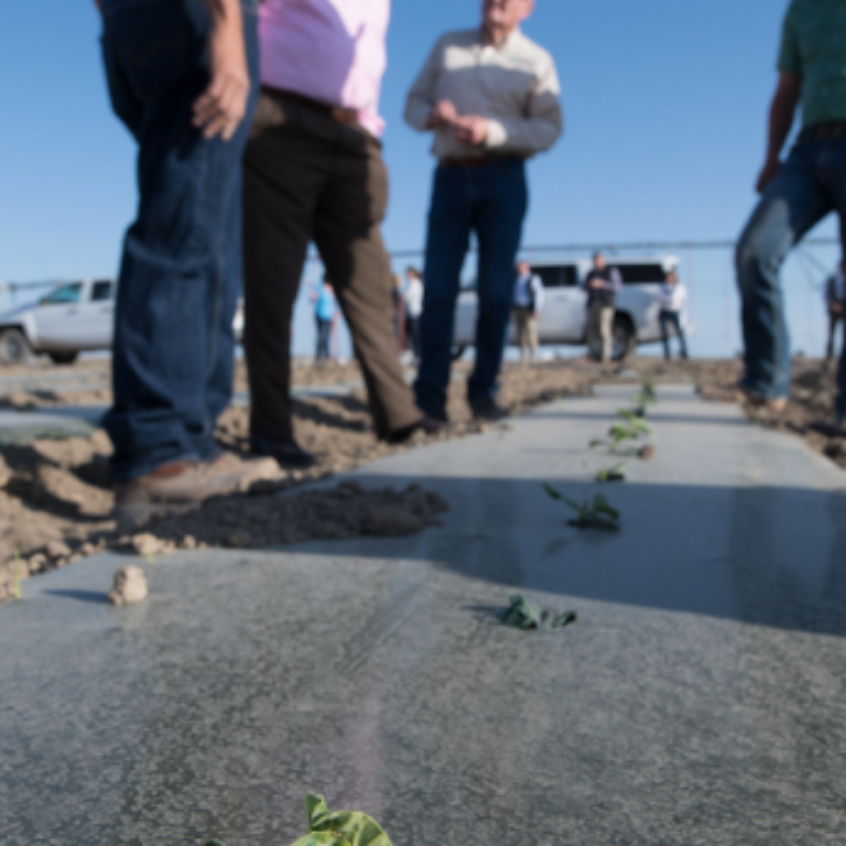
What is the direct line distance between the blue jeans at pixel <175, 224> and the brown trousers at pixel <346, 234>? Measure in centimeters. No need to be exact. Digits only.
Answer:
120
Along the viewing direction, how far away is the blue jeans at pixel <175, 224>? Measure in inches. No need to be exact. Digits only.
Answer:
100
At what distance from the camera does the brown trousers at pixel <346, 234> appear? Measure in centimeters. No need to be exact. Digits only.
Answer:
369
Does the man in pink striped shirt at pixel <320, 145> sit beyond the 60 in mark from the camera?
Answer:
yes
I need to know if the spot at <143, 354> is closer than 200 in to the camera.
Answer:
yes
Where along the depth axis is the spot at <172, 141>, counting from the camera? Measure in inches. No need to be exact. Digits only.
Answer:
99
